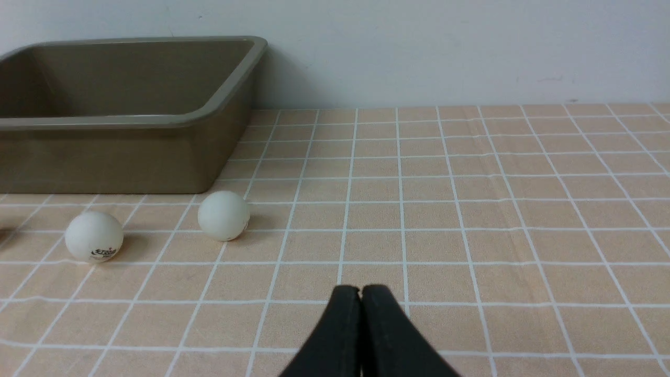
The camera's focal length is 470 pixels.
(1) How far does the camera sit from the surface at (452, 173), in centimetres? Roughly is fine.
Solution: 45
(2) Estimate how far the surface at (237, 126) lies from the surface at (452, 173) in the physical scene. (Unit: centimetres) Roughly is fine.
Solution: 23
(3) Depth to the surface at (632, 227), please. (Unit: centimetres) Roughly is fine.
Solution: 38
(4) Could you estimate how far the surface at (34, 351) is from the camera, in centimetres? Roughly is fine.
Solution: 30
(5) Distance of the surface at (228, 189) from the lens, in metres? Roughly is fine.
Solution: 0.45
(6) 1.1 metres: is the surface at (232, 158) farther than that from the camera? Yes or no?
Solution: No.
